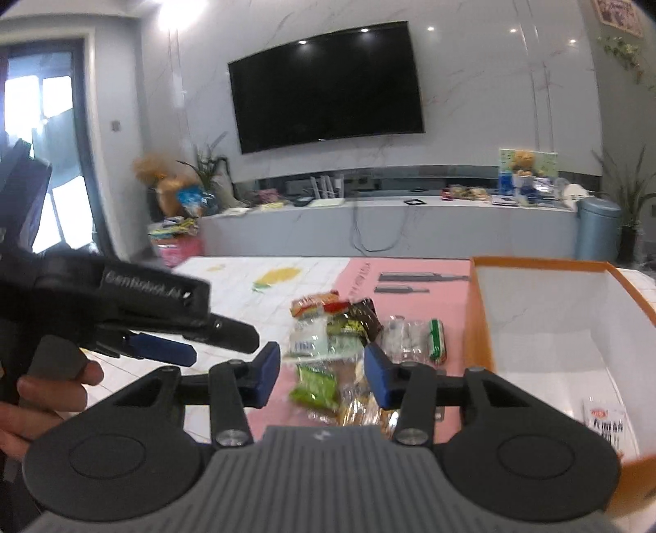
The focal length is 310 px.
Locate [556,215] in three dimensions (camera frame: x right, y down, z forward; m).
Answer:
(1.197, -0.313, 1.223)

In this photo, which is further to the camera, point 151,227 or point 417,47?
point 151,227

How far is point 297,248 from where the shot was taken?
1866mm

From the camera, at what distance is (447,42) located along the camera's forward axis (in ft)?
4.08

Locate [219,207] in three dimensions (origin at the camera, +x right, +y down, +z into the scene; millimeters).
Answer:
(-761, -503, 2128)

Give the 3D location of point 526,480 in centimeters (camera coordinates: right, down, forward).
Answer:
(3.8, 3.8, 3.8)

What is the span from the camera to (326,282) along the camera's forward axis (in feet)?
1.97

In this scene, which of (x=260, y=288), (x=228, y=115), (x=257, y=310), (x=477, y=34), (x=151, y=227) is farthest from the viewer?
(x=151, y=227)

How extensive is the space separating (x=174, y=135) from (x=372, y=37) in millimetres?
1721

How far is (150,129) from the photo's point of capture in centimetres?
218.6

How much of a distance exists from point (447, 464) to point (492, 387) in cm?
4.1

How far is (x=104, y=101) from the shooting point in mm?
1802

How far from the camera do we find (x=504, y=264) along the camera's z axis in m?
0.33

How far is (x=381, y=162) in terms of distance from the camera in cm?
172.7

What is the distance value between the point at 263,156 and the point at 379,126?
32.65 inches

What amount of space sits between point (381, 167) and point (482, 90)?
79.0 centimetres

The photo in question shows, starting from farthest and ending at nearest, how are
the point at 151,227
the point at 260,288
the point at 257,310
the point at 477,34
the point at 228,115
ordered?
the point at 151,227 > the point at 228,115 > the point at 477,34 > the point at 260,288 > the point at 257,310

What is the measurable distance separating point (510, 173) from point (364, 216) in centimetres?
89.6

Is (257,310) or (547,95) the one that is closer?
(257,310)

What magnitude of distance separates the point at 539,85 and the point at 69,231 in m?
3.57

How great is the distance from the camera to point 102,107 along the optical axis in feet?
5.92

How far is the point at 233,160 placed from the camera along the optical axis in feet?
6.76

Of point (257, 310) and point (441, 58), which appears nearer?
point (257, 310)
